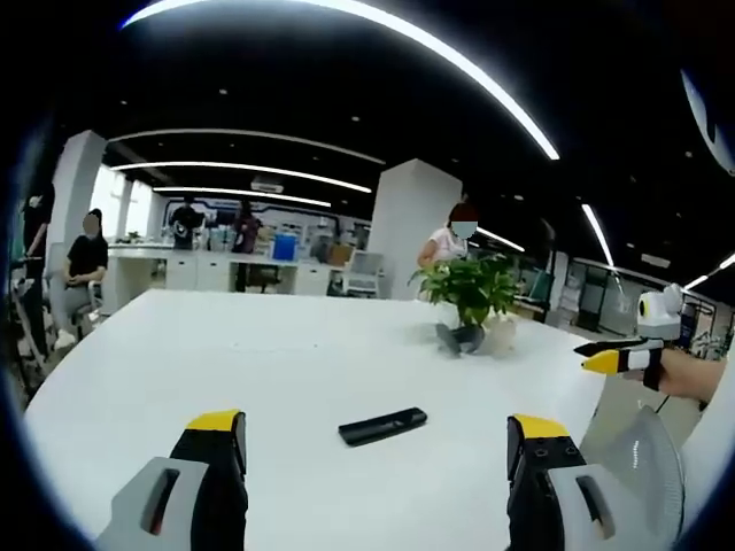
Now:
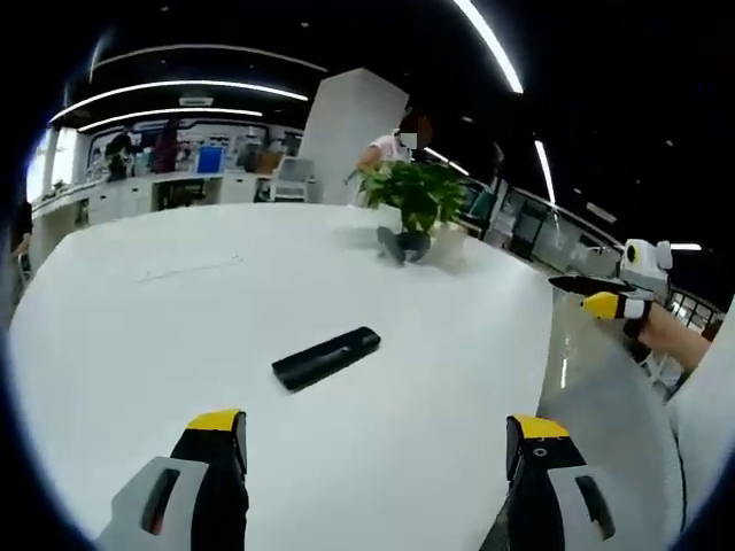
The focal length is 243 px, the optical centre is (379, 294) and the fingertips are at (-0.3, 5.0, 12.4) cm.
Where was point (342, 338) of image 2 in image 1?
[396, 414]
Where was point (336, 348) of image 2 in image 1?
[390, 420]
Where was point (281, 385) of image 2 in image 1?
[344, 441]
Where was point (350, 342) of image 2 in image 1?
[402, 418]
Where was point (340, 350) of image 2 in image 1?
[393, 423]
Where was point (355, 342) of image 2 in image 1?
[406, 418]
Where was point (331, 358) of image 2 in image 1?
[386, 427]
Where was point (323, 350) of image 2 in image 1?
[379, 421]
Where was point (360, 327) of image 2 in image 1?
[412, 408]
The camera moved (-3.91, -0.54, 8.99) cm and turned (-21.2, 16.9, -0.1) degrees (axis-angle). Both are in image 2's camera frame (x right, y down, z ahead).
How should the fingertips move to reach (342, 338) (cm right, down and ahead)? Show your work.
Same point in image 1: (396, 414)
Lens distortion: too large to triangulate
Depth ~ 31.1 cm
Right of the camera = (x - centre x) * depth / focal length = (342 - 379) * 31.1 / 243 = -4.7 cm
Down from the camera = (y - centre y) * depth / focal length = (338 - 294) * 31.1 / 243 = 5.6 cm
From the fingertips = (right, down, depth) - fingertips = (-4.7, 5.6, 31.1) - (-0.3, 5.0, 12.4) = (-4.4, 0.6, 18.7) cm
Between the fingers? no
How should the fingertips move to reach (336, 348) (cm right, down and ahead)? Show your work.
Same point in image 1: (390, 420)
Lens distortion: too large to triangulate
Depth ~ 29.2 cm
Right of the camera ~ -5.4 cm
Down from the camera ~ 6.6 cm
From the fingertips = (right, down, depth) - fingertips = (-5.4, 6.6, 29.2) - (-0.3, 5.0, 12.4) = (-5.1, 1.6, 16.8) cm
Between the fingers? no
